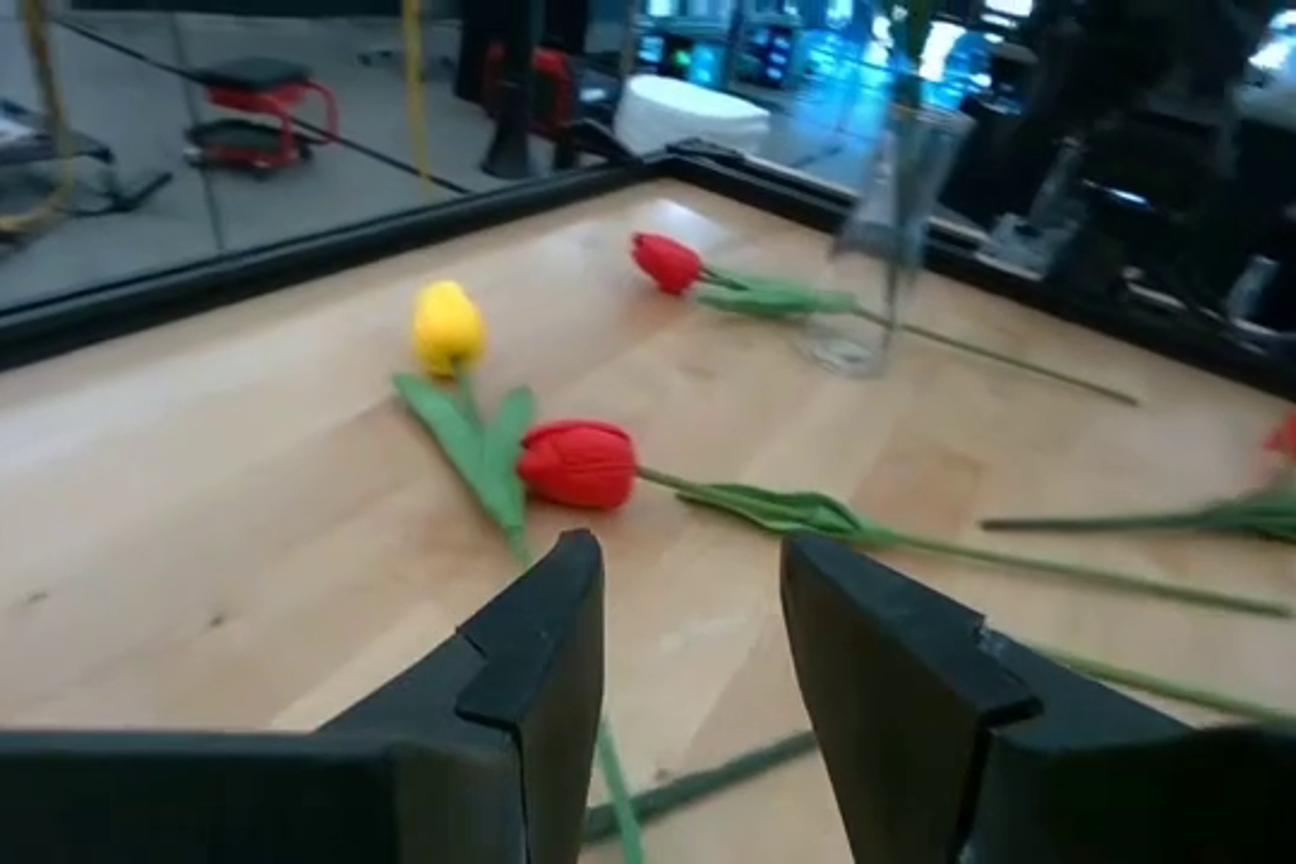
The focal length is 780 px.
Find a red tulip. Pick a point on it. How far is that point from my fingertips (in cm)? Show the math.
Where the fingertips would meet: pixel (688, 575), depth ≈ 11.0 cm
Red tulip: pixel (577, 462), depth ≈ 29.5 cm
Ahead = object depth − fingertip depth = 29.5 − 11.0 = 18.5 cm
Right of the fingertips ≈ -2.5 cm
Down from the fingertips ≈ -1.1 cm
Straight-line distance = √(ahead² + right² + down²) = √(18.5² + (-2.5)² + (-1.1)²) = 18.7 cm
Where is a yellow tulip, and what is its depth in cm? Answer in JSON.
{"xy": [445, 325], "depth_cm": 35.9}
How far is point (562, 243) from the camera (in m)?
0.548
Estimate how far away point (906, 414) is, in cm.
43.1
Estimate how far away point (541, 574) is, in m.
0.088
